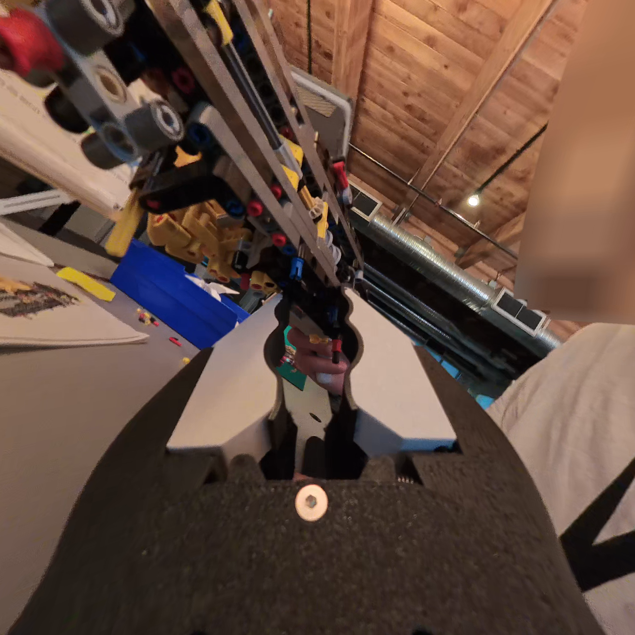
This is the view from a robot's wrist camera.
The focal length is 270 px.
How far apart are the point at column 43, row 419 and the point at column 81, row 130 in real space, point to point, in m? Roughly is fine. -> 0.21
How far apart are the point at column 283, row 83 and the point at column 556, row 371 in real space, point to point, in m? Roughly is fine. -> 0.38
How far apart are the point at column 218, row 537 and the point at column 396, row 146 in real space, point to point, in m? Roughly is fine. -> 4.15
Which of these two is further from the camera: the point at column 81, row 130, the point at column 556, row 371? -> point at column 556, row 371
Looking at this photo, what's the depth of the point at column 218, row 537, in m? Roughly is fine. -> 0.05
